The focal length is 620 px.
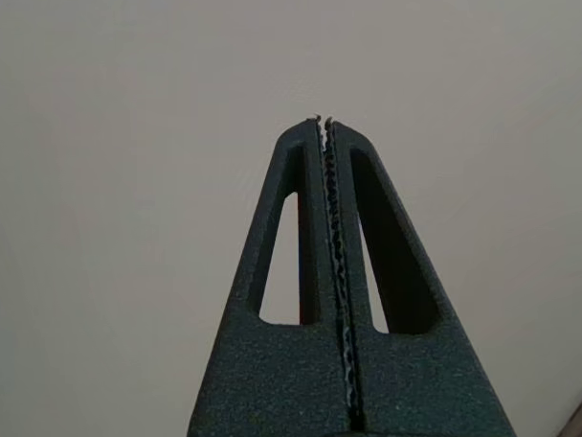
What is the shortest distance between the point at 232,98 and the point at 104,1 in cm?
11.3

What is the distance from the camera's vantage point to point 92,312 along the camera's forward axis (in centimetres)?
58.0

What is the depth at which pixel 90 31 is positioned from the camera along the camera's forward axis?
0.420m

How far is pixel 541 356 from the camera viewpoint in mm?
662

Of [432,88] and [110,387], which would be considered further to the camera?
[110,387]

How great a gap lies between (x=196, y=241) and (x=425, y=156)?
0.206 metres

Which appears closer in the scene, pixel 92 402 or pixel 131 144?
pixel 131 144

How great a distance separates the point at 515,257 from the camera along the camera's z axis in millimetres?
574

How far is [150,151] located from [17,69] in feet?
0.376

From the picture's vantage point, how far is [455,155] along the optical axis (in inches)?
19.84

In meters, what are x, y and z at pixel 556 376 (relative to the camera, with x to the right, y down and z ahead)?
(0.283, 0.167, 0.684)

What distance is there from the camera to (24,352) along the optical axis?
1.978 ft

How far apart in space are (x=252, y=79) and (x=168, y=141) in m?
0.084

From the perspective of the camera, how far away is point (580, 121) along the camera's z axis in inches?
19.33

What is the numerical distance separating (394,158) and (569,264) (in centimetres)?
21.3

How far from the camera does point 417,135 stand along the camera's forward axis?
491 mm

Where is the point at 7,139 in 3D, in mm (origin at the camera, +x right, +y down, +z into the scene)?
(-221, -61, 466)

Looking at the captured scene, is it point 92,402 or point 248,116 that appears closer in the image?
point 248,116

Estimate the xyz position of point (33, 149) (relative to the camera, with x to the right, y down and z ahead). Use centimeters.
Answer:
(-20.3, -5.4, 47.3)

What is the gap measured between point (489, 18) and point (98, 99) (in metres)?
0.291

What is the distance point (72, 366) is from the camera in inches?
24.38
